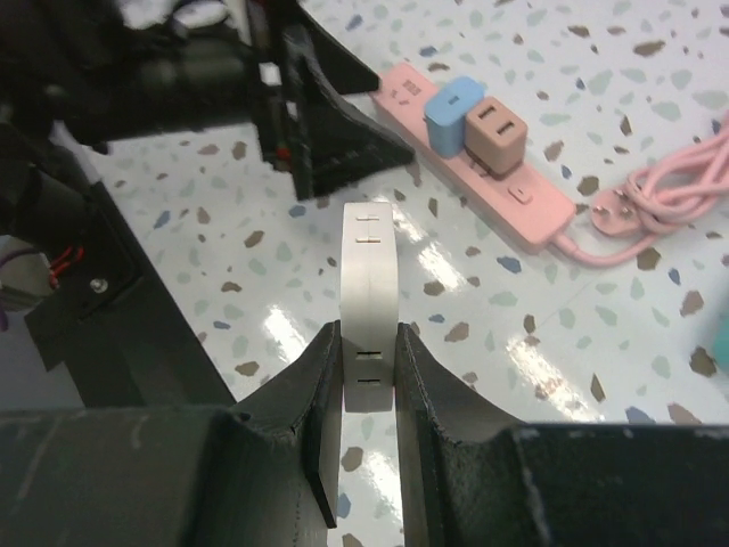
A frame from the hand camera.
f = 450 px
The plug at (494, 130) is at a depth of 29.7 cm.
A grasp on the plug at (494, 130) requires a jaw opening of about 5.0 cm.
